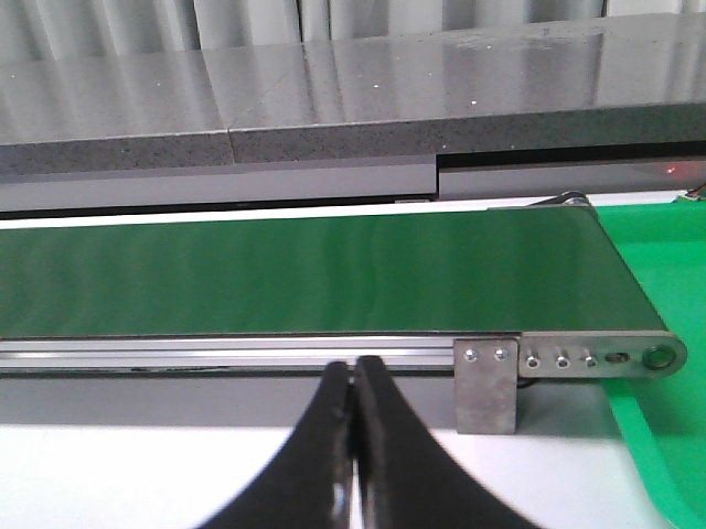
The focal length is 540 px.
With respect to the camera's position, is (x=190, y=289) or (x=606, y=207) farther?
(x=606, y=207)

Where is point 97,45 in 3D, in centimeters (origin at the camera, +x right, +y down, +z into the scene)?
(-56.9, -45.5, 119.5)

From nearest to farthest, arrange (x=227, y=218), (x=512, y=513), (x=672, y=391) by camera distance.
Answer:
(x=512, y=513), (x=672, y=391), (x=227, y=218)

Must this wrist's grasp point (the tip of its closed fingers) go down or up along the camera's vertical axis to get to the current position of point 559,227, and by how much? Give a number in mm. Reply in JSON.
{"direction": "up", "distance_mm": 50}

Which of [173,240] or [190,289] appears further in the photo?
[173,240]

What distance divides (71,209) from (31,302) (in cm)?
33.7

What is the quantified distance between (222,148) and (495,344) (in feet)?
1.319

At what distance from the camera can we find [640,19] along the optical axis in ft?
3.217

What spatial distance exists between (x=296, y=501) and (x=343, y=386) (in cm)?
3.3

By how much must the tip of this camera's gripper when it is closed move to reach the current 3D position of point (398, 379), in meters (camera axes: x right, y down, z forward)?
(0.027, 0.051, 0.237)

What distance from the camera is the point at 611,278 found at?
1.041 ft

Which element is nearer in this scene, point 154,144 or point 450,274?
point 450,274

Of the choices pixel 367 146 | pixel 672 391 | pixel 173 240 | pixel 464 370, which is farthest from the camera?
pixel 367 146

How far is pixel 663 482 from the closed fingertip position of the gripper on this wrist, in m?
0.193

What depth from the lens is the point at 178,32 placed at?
3.753ft

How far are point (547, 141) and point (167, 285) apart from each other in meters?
0.386

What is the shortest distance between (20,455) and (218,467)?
0.426 ft

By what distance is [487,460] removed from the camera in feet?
0.978

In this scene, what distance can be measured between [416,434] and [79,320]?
308 mm

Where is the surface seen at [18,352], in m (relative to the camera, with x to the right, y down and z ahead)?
(-0.205, 0.060, 0.330)

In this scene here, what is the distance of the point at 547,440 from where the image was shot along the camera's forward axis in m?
0.305

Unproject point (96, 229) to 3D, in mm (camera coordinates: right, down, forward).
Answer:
(-213, -19, 445)

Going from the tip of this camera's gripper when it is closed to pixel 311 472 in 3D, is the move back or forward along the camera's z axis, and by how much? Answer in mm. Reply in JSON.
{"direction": "back", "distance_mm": 44}

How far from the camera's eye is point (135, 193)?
0.634 m

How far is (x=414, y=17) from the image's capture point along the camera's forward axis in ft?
3.595

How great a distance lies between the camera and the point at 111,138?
1.931ft

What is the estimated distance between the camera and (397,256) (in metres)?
0.364
